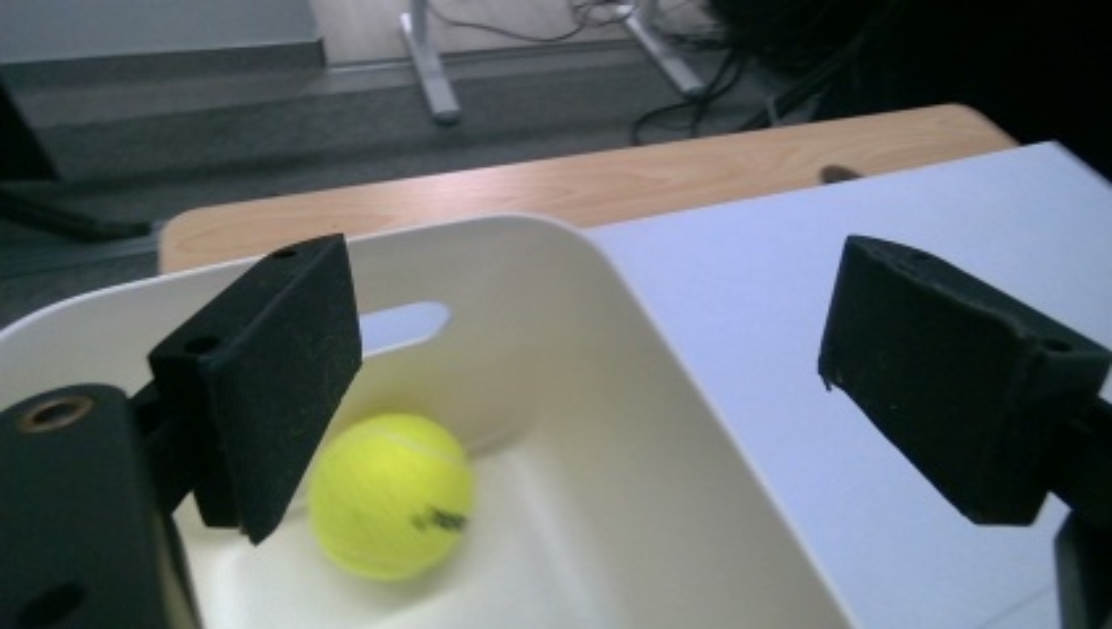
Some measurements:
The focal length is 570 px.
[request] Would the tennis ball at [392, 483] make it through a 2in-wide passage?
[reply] No.
